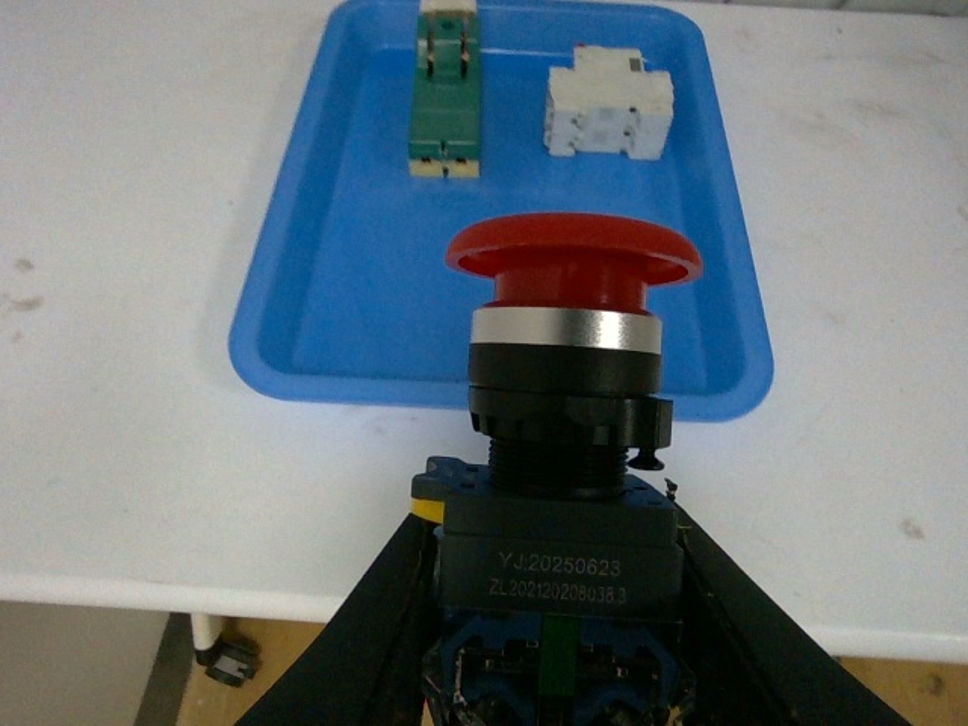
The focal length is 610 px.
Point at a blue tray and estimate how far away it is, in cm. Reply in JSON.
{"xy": [354, 313], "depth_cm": 33.7}
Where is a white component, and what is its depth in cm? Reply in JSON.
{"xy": [610, 106], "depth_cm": 37.0}
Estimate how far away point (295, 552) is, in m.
0.273
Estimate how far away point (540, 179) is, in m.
0.389
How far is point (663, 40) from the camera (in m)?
0.435
